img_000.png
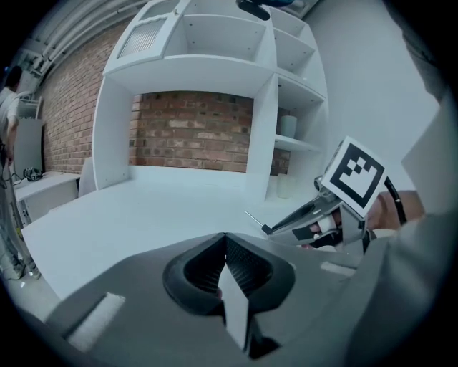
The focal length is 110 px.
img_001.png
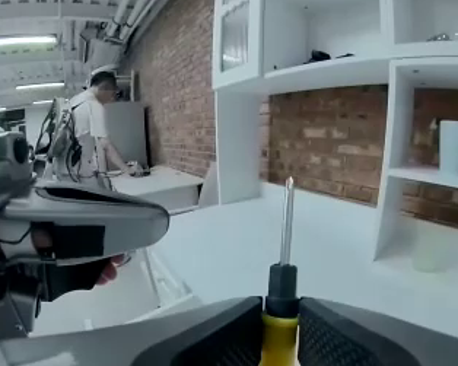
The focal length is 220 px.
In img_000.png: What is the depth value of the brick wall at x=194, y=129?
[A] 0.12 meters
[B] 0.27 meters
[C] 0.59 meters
[C]
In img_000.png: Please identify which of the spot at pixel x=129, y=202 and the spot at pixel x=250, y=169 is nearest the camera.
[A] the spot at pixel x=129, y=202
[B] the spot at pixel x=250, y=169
[A]
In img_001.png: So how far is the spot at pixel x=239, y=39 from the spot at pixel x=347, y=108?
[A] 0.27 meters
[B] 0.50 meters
[B]
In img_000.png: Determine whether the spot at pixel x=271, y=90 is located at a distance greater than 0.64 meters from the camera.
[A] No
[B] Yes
[A]
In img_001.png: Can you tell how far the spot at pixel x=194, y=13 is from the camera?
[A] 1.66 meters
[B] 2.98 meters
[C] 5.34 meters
[A]
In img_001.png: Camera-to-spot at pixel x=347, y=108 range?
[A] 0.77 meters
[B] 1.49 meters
[A]
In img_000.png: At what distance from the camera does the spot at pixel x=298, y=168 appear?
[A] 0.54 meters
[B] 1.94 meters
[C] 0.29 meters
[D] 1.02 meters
[A]
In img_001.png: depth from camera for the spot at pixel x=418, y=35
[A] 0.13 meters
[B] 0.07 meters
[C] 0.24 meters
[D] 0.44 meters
[D]
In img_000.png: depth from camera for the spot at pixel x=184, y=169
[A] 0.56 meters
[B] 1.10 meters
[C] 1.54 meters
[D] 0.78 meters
[A]
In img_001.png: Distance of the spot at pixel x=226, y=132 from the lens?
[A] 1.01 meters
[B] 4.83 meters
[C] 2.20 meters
[A]
